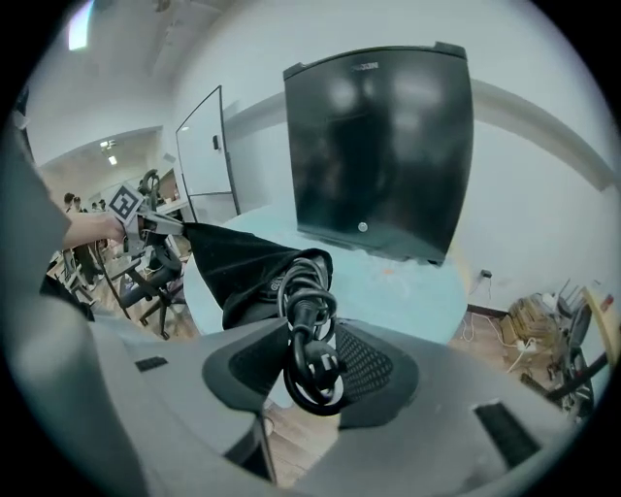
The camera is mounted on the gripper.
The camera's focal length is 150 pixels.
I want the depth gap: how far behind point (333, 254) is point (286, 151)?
approximately 0.631 m

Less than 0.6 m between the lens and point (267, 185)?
no

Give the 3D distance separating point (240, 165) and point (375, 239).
approximately 1.537 m

